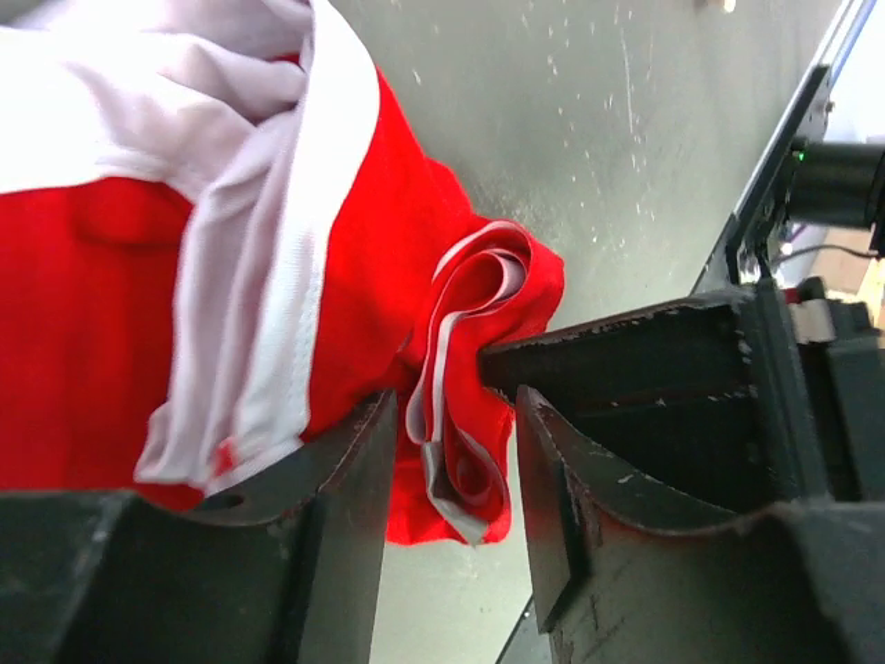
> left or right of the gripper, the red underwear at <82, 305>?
Left.
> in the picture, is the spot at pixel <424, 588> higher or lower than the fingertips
Lower.
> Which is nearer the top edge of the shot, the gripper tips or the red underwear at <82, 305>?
The red underwear at <82, 305>.
